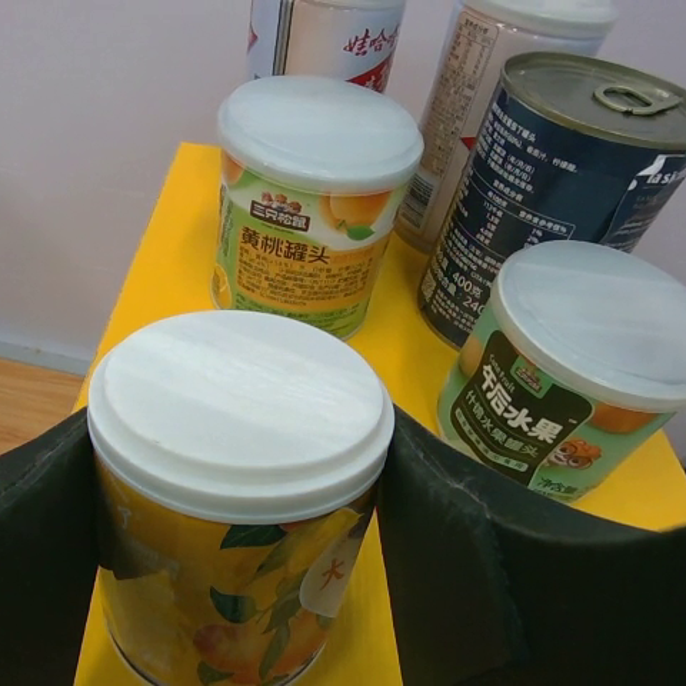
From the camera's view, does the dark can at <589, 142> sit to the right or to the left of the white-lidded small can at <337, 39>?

right

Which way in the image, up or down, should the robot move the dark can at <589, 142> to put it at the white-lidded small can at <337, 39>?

up

